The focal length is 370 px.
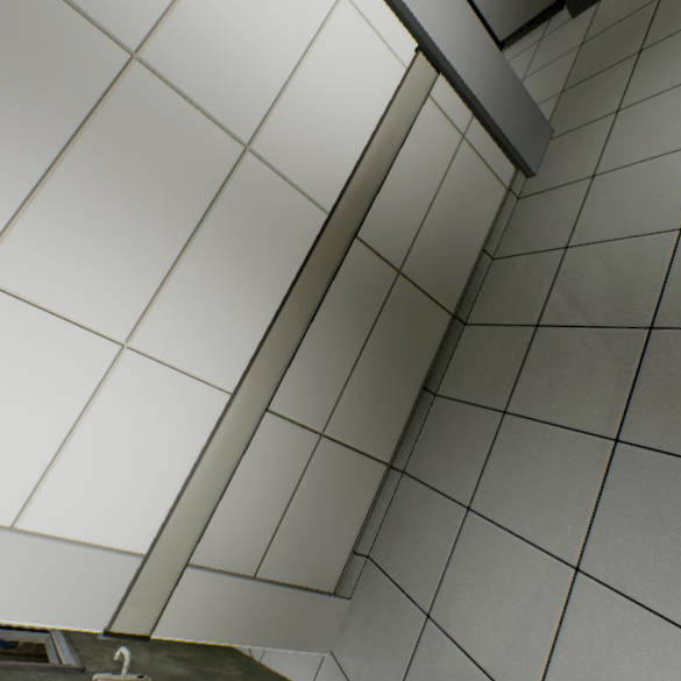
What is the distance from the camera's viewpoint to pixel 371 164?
1941 millimetres

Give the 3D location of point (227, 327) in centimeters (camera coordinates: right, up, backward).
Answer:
(-50, 6, -167)

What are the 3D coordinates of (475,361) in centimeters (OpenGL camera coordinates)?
(79, -12, -218)

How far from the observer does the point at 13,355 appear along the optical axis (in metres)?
1.32

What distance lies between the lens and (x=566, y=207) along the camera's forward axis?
2206mm

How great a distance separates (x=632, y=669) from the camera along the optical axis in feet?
3.69

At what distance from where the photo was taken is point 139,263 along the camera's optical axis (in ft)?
4.90

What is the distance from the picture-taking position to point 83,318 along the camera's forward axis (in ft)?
4.63

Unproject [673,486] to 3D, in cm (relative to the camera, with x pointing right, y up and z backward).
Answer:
(113, -49, -125)

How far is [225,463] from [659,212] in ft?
7.63

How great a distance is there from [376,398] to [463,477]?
60 cm

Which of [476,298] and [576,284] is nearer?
[576,284]

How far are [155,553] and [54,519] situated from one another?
0.39 meters

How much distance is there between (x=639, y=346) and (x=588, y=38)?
2.77 metres

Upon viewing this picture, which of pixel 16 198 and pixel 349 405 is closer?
pixel 16 198

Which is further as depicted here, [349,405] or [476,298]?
[476,298]

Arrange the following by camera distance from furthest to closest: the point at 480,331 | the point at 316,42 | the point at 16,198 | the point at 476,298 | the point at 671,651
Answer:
the point at 476,298 > the point at 480,331 > the point at 316,42 > the point at 16,198 > the point at 671,651

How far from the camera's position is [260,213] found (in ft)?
5.64

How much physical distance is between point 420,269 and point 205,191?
1238 millimetres

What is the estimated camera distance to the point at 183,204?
5.12 ft

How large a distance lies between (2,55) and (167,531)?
182 cm

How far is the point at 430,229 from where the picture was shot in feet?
7.31

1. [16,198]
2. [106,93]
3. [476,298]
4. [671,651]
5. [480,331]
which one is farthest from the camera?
[476,298]
